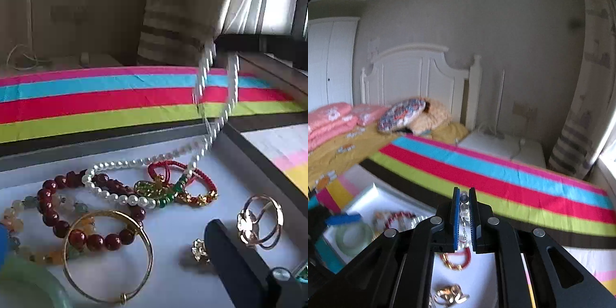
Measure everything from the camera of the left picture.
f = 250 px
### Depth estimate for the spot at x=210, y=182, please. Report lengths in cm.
22.6

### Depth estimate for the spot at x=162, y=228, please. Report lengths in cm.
18.5

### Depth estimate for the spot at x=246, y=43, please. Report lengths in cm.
13.2

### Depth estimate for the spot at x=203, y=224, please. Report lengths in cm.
19.3

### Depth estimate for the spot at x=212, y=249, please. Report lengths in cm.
10.5

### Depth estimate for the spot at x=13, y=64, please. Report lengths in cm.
84.6

